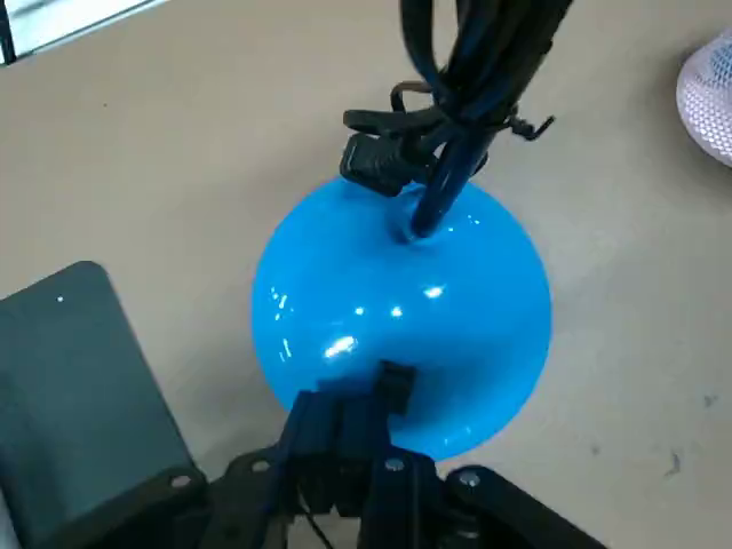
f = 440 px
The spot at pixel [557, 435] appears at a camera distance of 203 mm.
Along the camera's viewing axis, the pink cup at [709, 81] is 231 mm out.
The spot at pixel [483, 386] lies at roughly 198 mm from the camera.
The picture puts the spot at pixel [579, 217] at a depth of 225 mm.
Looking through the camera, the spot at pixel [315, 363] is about 197 mm away.
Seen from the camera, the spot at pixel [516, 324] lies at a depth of 203 mm.
